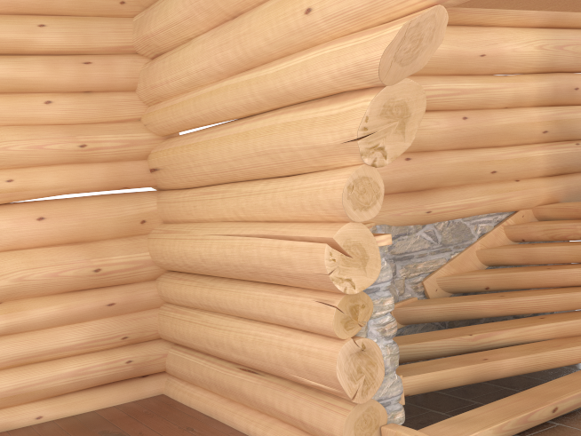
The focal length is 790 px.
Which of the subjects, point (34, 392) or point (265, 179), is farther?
point (34, 392)

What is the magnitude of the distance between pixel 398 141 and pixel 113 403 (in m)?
4.07

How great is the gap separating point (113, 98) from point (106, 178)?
75 centimetres

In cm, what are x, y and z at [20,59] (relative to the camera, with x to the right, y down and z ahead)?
(-236, -138, 693)

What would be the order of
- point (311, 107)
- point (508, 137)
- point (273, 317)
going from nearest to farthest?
point (311, 107) → point (273, 317) → point (508, 137)

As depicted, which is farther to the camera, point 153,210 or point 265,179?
point 153,210

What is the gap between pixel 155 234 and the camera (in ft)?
24.6

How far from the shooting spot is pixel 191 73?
6433mm

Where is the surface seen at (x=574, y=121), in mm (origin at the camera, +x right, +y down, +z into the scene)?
(2847, -971, 7867)

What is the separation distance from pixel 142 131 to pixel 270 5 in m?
2.64

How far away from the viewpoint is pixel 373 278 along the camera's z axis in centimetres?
509

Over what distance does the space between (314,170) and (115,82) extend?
2841 millimetres

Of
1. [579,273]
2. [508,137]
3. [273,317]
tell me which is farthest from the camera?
[508,137]

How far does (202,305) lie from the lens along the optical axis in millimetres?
6776

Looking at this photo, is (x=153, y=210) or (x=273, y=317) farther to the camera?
(x=153, y=210)

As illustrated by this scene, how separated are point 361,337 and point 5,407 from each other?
3.65m

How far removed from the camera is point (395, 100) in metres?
4.68

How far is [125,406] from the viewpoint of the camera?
7.33 meters

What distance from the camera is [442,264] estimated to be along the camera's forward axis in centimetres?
717

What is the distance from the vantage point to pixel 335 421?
510 centimetres

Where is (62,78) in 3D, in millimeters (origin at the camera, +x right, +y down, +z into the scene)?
(-2038, -1247, 7081)

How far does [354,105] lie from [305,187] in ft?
2.53

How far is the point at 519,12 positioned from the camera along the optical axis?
7465mm
